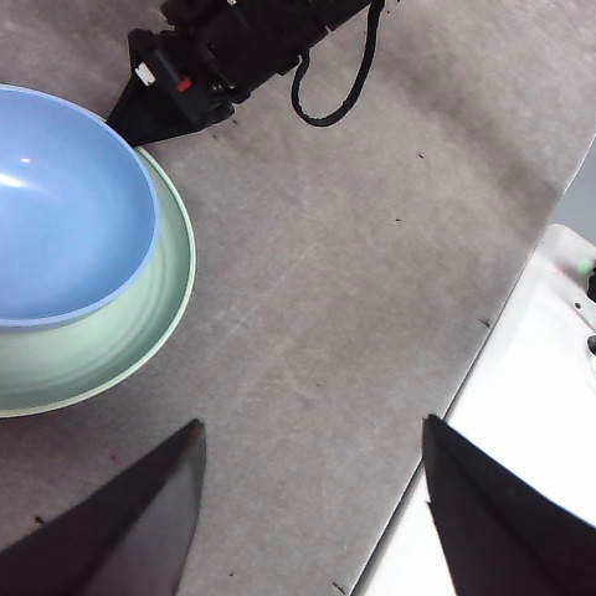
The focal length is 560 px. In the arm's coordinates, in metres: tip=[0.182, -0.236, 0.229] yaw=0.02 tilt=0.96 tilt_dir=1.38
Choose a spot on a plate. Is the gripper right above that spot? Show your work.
Plate: pixel (94, 360)
Where the gripper would land: (202, 566)
Gap right in the picture ≈ -0.068 m
Gap up in the picture ≈ 0.088 m
Picture right, in the arm's axes = (cos(yaw), sin(yaw)) = (cos(0.02), sin(0.02)) = (1.000, 0.020)
Picture up, in the arm's axes = (-sin(yaw), cos(yaw)) = (-0.020, 1.000)
Move = gap right × picture right + gap up × picture up = -0.068 × (1.000, 0.020) + 0.088 × (-0.020, 1.000) = (-0.070, 0.087) m
Goal = tip + move = (0.182, -0.236) + (-0.070, 0.087) = (0.112, -0.149) m
Length of the move = √((-0.070)² + 0.087²) = 0.112 m
Lined up (within 0.02 m)? 0.112 ≥ 0.02, so no
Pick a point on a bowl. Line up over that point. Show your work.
Bowl: pixel (21, 205)
Where the gripper would land: (202, 566)
Gap right in the picture ≈ -0.121 m
Gap up in the picture ≈ 0.167 m
Picture right, in the arm's axes = (cos(yaw), sin(yaw)) = (cos(0.02), sin(0.02)) = (1.000, 0.020)
Picture up, in the arm's axes = (-sin(yaw), cos(yaw)) = (-0.020, 1.000)
Move = gap right × picture right + gap up × picture up = -0.121 × (1.000, 0.020) + 0.167 × (-0.020, 1.000) = (-0.124, 0.165) m
Goal = tip + move = (0.182, -0.236) + (-0.124, 0.165) = (0.058, -0.071) m
Length of the move = √((-0.124)² + 0.165²) = 0.206 m
Lined up already (within 0.02 m)? 0.206 ≥ 0.02, so no
